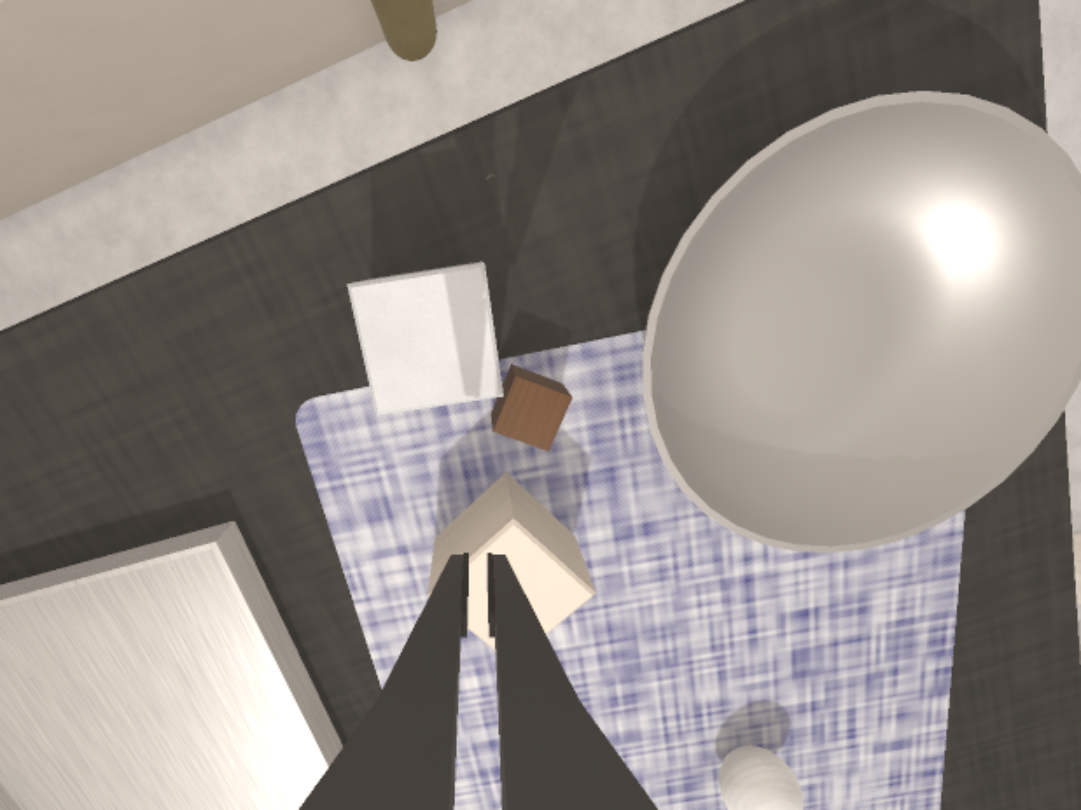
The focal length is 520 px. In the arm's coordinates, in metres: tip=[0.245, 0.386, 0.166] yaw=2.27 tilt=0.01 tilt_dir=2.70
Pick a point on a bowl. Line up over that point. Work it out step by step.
Bowl: at (873, 322)
Going straight down, the gripper lands at: (475, 452)
Error right in the picture ≈ 0.165 m
Error up in the picture ≈ 0.058 m
Picture right, in the arm's axes = (cos(yaw), sin(yaw)) = (cos(2.27), sin(2.27)) = (-0.644, 0.765)
Picture up, in the arm's axes = (-sin(yaw), cos(yaw)) = (-0.765, -0.644)
Move = error right × picture right + error up × picture up = 0.165 × (-0.644, 0.765) + 0.058 × (-0.765, -0.644) = (-0.151, 0.089) m
New position = tip + move = (0.245, 0.386) + (-0.151, 0.089) = (0.094, 0.475) m
Distance to move = √((-0.151)² + 0.089²) = 0.175 m
Lined up to begin with (within 0.02 m)? 0.175 ≥ 0.02, so no
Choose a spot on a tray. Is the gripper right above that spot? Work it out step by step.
Tray: at (109, 697)
Going straight down, the gripper lands at: (475, 452)
Error right in the picture ≈ -0.188 m
Error up in the picture ≈ -0.132 m
Picture right, in the arm's axes = (cos(yaw), sin(yaw)) = (cos(2.27), sin(2.27)) = (-0.644, 0.765)
Picture up, in the arm's axes = (-sin(yaw), cos(yaw)) = (-0.765, -0.644)
Move = error right × picture right + error up × picture up = -0.188 × (-0.644, 0.765) + (-0.132) × (-0.765, -0.644) = (0.222, -0.059) m
New position = tip + move = (0.245, 0.386) + (0.222, -0.059) = (0.467, 0.327) m
Distance to move = √(0.222² + (-0.059)²) = 0.230 m
Lined up (within 0.02 m)? 0.230 ≥ 0.02, so no
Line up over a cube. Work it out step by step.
Cube: at (527, 548)
Going straight down, the gripper lands at: (475, 452)
Error right in the picture ≈ 0.019 m
Error up in the picture ≈ -0.021 m
Picture right, in the arm's axes = (cos(yaw), sin(yaw)) = (cos(2.27), sin(2.27)) = (-0.644, 0.765)
Picture up, in the arm's axes = (-sin(yaw), cos(yaw)) = (-0.765, -0.644)
Move = error right × picture right + error up × picture up = 0.019 × (-0.644, 0.765) + (-0.021) × (-0.765, -0.644) = (0.004, 0.028) m
New position = tip + move = (0.245, 0.386) + (0.004, 0.028) = (0.249, 0.414) m
Distance to move = √(0.004² + 0.028²) = 0.028 m
Lined up to begin with (within 0.02 m)? 0.028 ≥ 0.02, so no
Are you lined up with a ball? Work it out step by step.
Ball: at (761, 791)
Going straight down, the gripper lands at: (475, 452)
Error right in the picture ≈ 0.140 m
Error up in the picture ≈ -0.167 m
Picture right, in the arm's axes = (cos(yaw), sin(yaw)) = (cos(2.27), sin(2.27)) = (-0.644, 0.765)
Picture up, in the arm's axes = (-sin(yaw), cos(yaw)) = (-0.765, -0.644)
Move = error right × picture right + error up × picture up = 0.140 × (-0.644, 0.765) + (-0.167) × (-0.765, -0.644) = (0.038, 0.215) m
New position = tip + move = (0.245, 0.386) + (0.038, 0.215) = (0.283, 0.601) m
Distance to move = √(0.038² + 0.215²) = 0.218 m
Lined up (within 0.02 m)? 0.218 ≥ 0.02, so no
